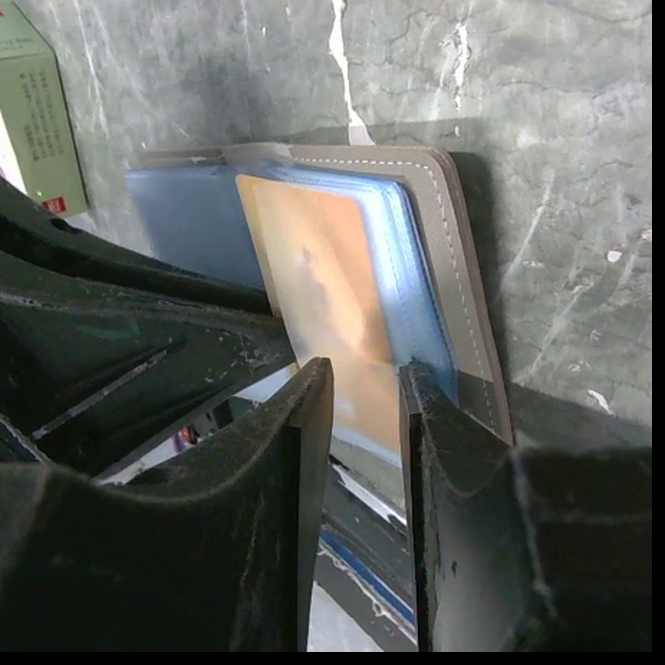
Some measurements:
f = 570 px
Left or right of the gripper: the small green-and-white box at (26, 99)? I'm going with left.
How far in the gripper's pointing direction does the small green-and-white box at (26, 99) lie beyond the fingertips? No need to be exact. 7 in forward.
